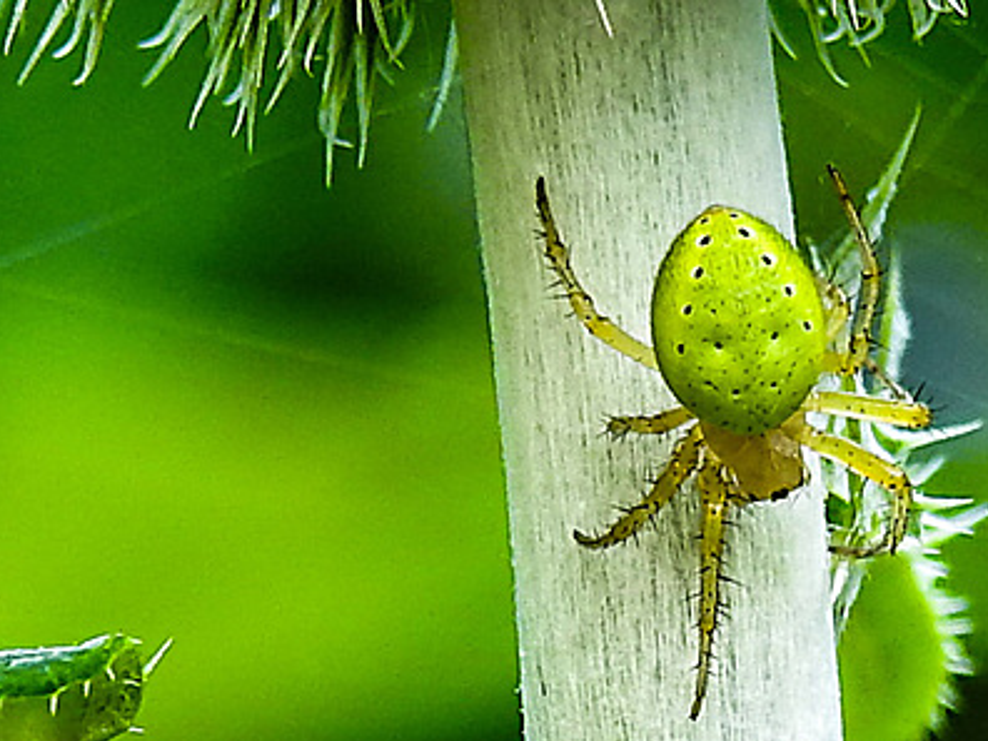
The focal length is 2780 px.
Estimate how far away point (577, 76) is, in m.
0.06
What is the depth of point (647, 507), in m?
0.06
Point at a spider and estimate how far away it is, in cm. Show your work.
Pixel: (744, 377)
Edge pixels: (699, 712), (719, 208)
Span in pixels = sqrt((719 - 699)^2 + (712 - 208)^2) = 504 px
Physical span: about 1.1 cm
Depth = focal length * physical span / span in pixels = 2780 * 1.1 / 504 = 6.1 cm
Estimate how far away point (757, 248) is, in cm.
5.8
